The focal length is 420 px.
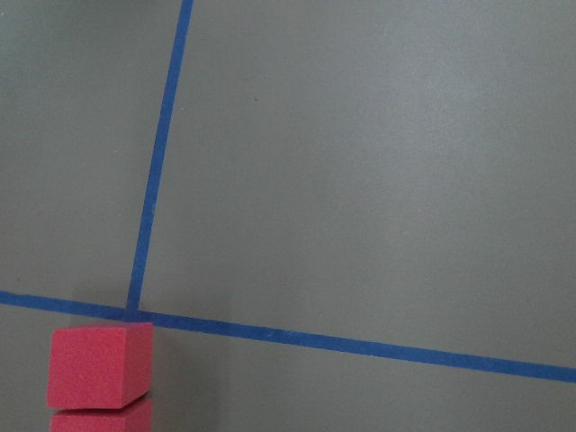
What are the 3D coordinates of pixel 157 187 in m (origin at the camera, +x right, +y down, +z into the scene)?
(-0.106, -0.022, 0.339)

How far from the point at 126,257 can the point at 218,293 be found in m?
0.080

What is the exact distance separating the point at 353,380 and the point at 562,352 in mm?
152

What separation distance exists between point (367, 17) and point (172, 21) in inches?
6.71

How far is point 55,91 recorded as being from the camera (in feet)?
1.180

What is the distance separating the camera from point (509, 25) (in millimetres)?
347

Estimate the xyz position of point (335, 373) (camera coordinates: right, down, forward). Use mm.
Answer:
(35, 117, 305)

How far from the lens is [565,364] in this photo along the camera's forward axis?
0.297 metres

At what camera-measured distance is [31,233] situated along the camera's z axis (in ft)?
1.107

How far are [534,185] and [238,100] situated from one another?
0.804ft

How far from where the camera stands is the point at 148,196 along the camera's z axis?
337 mm

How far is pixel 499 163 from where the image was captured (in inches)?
12.85

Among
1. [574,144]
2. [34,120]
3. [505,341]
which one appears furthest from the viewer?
[34,120]

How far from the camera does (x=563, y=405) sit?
0.959 ft

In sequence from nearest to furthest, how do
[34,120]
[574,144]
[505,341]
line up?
[505,341]
[574,144]
[34,120]

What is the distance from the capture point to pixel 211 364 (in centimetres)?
31.1

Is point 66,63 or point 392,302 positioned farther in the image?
point 66,63

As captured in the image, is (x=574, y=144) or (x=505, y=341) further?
(x=574, y=144)

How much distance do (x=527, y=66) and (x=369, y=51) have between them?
0.130 metres

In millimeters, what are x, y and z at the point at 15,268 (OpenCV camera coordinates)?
(-219, 44, 333)

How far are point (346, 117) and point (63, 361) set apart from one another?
27.1cm

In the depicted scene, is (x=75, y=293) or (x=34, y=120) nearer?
(x=75, y=293)

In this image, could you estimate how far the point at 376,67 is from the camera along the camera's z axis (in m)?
0.347
